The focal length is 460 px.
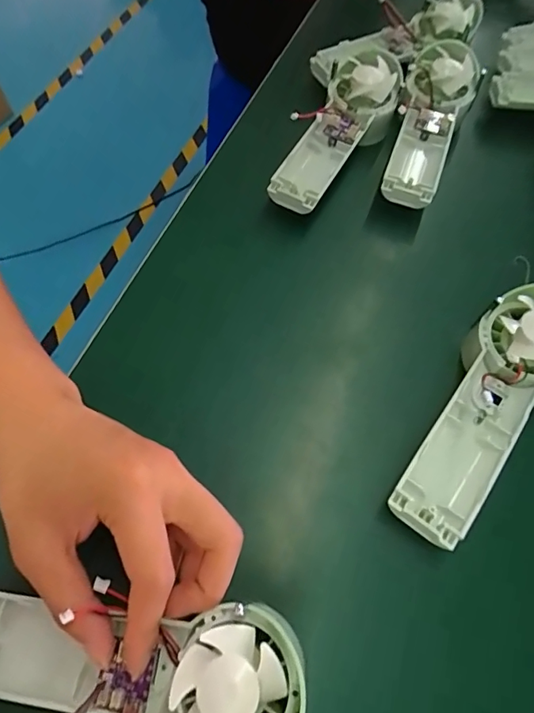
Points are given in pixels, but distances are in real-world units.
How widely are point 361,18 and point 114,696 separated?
27.18 inches

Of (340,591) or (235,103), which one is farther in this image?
(235,103)

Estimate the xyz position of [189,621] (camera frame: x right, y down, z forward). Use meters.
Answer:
(-0.038, 0.128, 0.221)

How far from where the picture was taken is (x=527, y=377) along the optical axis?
28.2 cm

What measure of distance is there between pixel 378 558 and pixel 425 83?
0.390 meters

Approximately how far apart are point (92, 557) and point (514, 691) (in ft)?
0.771

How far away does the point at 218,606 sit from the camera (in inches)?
8.73

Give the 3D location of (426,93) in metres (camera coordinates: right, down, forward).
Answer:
(0.142, -0.234, 0.405)

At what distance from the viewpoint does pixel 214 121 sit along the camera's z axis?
1.133m

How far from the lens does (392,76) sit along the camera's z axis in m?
0.381

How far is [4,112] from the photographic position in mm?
1505

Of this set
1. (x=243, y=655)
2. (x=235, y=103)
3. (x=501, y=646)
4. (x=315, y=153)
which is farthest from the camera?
(x=235, y=103)

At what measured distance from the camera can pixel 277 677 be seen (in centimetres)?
19.6

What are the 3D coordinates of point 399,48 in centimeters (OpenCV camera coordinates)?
(12.5, -29.0, 42.9)

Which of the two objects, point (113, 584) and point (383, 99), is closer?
point (113, 584)

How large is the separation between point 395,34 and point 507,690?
0.518 m

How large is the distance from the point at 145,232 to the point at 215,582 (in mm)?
1321

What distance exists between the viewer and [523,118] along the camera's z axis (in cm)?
40.2

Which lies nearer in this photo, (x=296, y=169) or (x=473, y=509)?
(x=473, y=509)

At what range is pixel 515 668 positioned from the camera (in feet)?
0.815

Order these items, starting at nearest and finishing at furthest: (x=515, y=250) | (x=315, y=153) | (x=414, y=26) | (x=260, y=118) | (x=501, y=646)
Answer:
(x=501, y=646), (x=315, y=153), (x=414, y=26), (x=515, y=250), (x=260, y=118)

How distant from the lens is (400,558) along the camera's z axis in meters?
0.276
